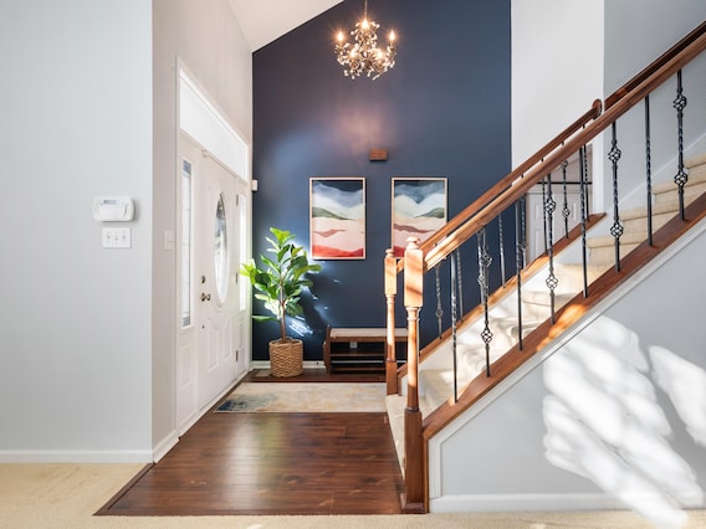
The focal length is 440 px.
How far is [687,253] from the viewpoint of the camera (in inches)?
75.1

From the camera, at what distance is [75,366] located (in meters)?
2.51

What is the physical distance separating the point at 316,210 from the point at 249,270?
1037mm

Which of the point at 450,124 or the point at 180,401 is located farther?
the point at 450,124

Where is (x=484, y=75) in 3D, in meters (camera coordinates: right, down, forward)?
(1.49, -2.15, 4.96)

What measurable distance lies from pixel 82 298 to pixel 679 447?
3092 millimetres

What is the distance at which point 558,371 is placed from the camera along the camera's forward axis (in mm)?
1928

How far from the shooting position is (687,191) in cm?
251

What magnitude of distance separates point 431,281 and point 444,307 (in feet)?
1.05

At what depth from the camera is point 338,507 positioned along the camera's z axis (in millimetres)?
2005

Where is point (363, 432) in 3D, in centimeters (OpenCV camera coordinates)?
(7, 111, 290)

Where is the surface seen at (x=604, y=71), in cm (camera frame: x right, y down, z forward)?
(192, -148, 334)

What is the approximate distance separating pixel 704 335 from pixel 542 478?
0.95 metres

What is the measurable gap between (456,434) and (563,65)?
142 inches

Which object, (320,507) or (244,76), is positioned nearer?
(320,507)

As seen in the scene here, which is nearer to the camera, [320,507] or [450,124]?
[320,507]

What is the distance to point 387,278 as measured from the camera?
306 centimetres

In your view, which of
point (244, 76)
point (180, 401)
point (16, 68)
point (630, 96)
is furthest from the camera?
point (244, 76)

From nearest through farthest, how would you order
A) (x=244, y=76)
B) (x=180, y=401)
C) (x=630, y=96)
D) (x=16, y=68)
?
(x=630, y=96) < (x=16, y=68) < (x=180, y=401) < (x=244, y=76)

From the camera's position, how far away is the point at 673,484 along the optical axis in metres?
1.92

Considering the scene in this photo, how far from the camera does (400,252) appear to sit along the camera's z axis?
4.86 metres

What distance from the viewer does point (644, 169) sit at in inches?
127

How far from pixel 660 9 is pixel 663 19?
0.24ft
